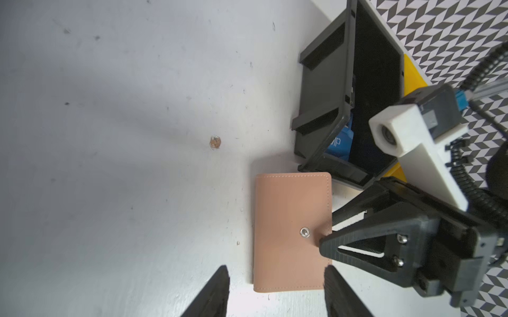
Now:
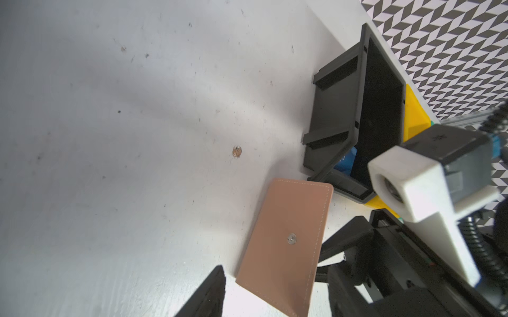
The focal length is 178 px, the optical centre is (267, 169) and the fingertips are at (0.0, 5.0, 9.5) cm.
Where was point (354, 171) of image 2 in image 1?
[352, 157]
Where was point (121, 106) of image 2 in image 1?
[70, 98]
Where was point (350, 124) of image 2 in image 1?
[340, 100]
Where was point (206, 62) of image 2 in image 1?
[172, 43]
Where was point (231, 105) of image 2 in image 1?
[205, 90]
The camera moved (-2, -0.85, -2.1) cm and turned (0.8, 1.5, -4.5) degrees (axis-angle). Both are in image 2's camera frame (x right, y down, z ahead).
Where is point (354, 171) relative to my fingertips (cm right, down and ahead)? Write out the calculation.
Same point in image 1: (352, 157)
Lens distortion: small
With the camera's turn undone = (352, 157) rotated by (-0.8, -1.5, 4.5) degrees = (347, 166)
Disparity in x = 347 - 354 = -7 px, too small to triangulate
Depth: about 29.3 cm
Right of the camera: about 14.1 cm
Down from the camera: about 0.3 cm
Offset = (right, down, depth) - fingertips = (14.1, 0.3, 29.3) - (0.0, 5.0, 9.5) = (14.1, -4.7, 19.8) cm
Would the fingertips close on that exact spot? no
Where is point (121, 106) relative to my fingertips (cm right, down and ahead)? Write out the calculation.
Same point in image 1: (70, 98)
Lens distortion: small
With the camera's turn undone = (70, 98) rotated by (-0.8, -1.5, 4.5) degrees = (67, 83)
Disparity in x = 67 - 121 = -54 px
Pixels from centre = 67 - 267 = -200 px
Depth = (focal length * move right - pixels from centre * move ahead) / disparity = (178 * (-2) - (-200) * (-2.1)) / (-54) = (-356 - 420) / (-54) = -776 / (-54) = 14.4 cm
Right of the camera: about -11.9 cm
Down from the camera: about -4.8 cm
Offset = (right, down, depth) - fingertips = (-11.9, -4.8, 14.4) - (0.0, 5.0, 9.5) = (-11.9, -9.8, 4.9) cm
Would the fingertips close on that exact spot? no
